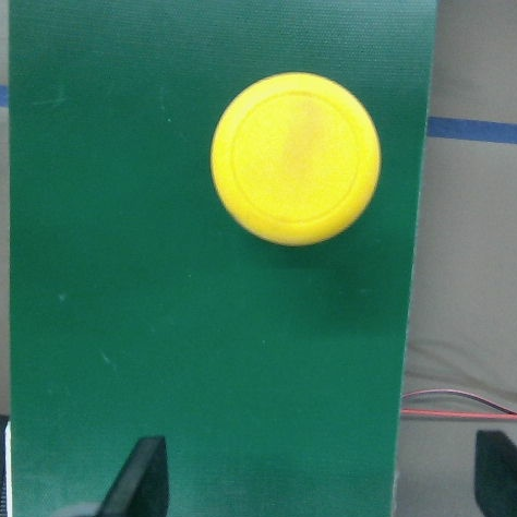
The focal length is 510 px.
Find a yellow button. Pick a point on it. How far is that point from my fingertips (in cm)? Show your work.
Where the fingertips would meet: at (317, 444), depth ≈ 16.0 cm
Yellow button: at (296, 144), depth ≈ 14.2 cm
Ahead = object depth - fingertip depth = 14.2 - 16.0 = -1.8 cm
Right of the fingertips ≈ -0.7 cm
Down from the fingertips ≈ -9.0 cm
Straight-line distance = √(ahead² + right² + down²) = √((-1.8)² + (-0.7)² + (-9.0)²) = 9.2 cm
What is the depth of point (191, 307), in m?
0.188
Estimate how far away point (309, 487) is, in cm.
20.0
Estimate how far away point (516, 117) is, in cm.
25.9
